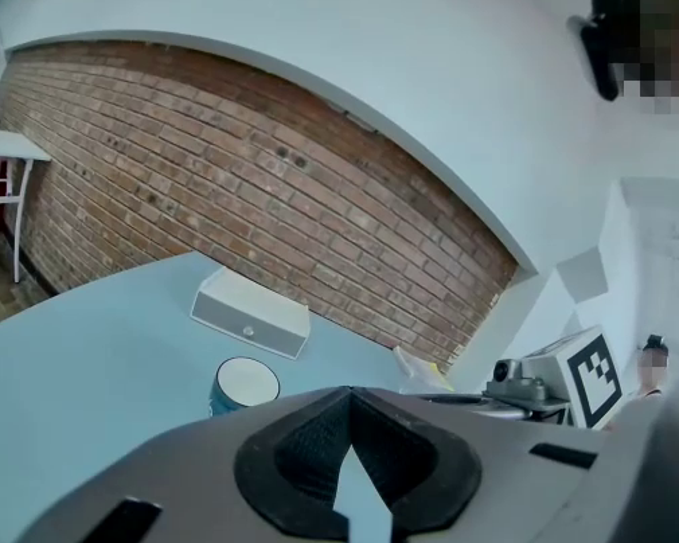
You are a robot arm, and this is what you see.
Q1. For the point at (311, 316) and the cup at pixel (248, 383), which is farther from the camera?
A1. the point at (311, 316)

Q2. How far apart, point to point, are the point at (370, 290) and the cup at pixel (248, 383)? (Unit: m) No need to be exact.
A2. approximately 0.59 metres

Q3. How far does the point at (350, 256) lie from the point of view of this shot? (Unit: m) No need to be exact.
A3. approximately 0.71 metres

